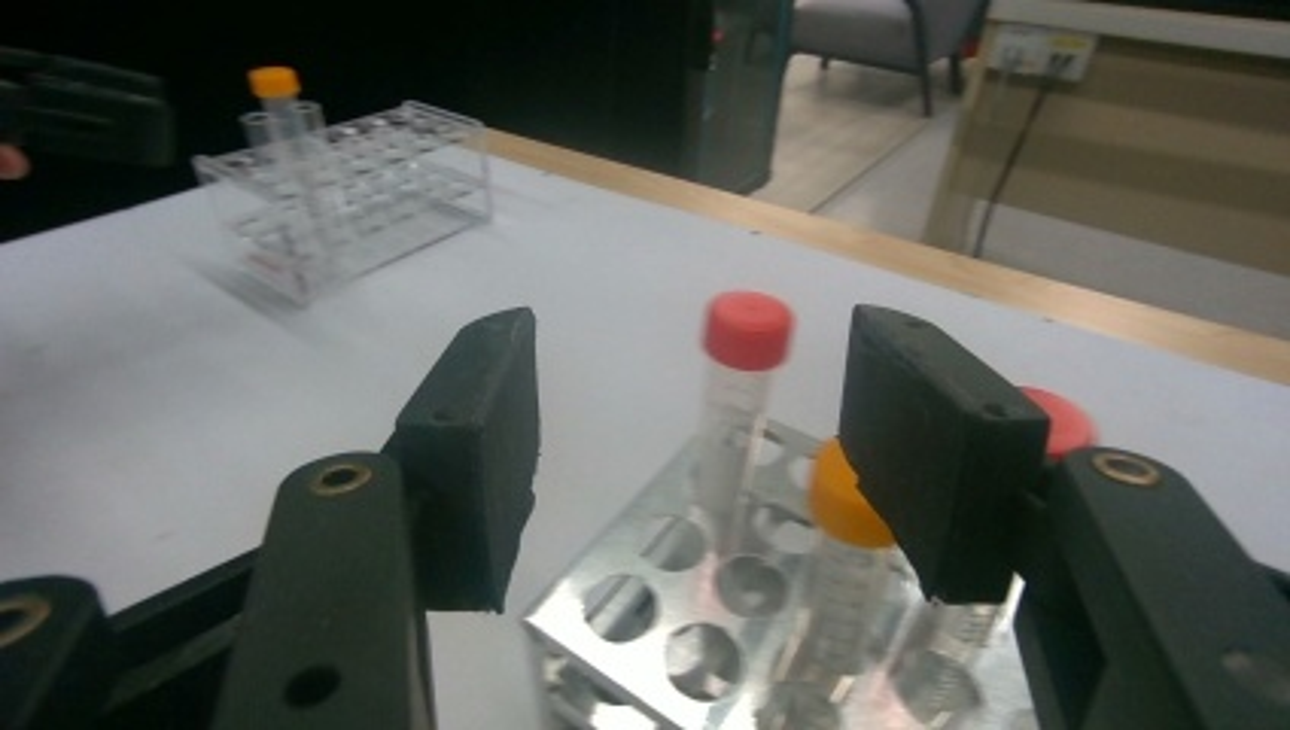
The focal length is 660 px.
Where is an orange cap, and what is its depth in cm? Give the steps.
Position in the image: (844, 515)
Edges: (816, 462), (864, 546)
Size in pixels = sqrt((864 - 816)^2 + (546 - 462)^2) = 97 px
True size ≈ 1.7 cm
Depth = focal length * true size / size in pixels = 660 * 1.7 / 97 = 11.6 cm
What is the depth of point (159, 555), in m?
0.253
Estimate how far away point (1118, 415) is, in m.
0.336
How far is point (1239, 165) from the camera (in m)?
1.168
